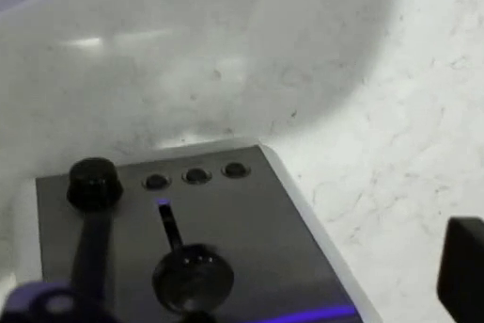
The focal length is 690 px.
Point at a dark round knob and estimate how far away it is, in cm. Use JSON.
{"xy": [95, 189], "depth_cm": 34.8}
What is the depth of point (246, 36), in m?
0.388
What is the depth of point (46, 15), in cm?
35.9
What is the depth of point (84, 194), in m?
0.350
